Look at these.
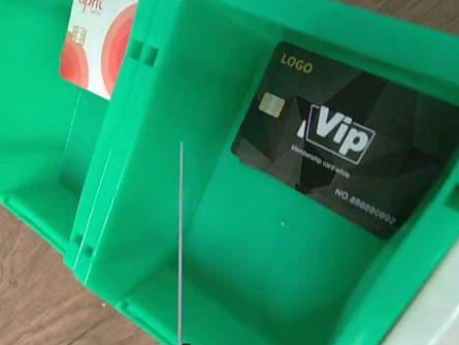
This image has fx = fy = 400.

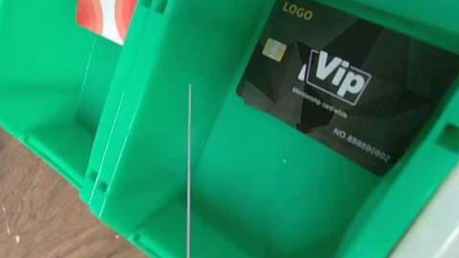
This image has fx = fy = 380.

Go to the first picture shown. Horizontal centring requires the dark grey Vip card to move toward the left.
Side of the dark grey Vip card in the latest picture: right.
